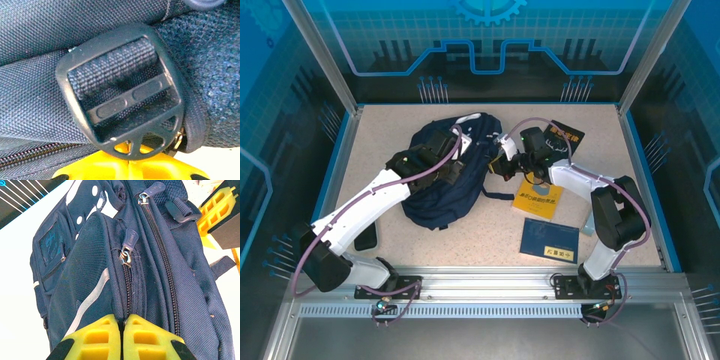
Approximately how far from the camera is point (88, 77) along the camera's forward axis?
6.5 centimetres

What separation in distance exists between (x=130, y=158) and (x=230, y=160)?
16.3 cm

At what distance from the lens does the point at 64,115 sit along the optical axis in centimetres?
7.9

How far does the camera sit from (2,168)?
0.360 feet

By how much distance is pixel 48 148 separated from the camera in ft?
0.36

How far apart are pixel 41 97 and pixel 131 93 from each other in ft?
0.12

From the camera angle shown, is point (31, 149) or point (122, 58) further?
point (31, 149)

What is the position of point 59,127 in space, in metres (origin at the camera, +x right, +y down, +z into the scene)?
(-0.024, 0.015, 0.079)

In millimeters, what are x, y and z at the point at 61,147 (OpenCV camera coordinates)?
(-32, 31, 109)

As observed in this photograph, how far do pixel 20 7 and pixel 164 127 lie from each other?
0.220 ft

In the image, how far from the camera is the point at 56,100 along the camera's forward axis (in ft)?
0.26

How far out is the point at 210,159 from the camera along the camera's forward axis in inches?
7.62

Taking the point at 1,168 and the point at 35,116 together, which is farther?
the point at 1,168

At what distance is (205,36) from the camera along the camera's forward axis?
84 millimetres

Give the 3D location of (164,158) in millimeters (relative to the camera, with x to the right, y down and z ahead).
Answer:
(17, 25, 74)

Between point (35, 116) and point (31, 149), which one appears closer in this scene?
point (35, 116)

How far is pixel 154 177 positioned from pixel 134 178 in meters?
0.01

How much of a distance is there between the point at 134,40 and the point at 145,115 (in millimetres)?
27

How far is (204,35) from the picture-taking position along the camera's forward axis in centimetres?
8.3

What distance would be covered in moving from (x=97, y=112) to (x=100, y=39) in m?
0.03

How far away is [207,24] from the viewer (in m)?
0.08
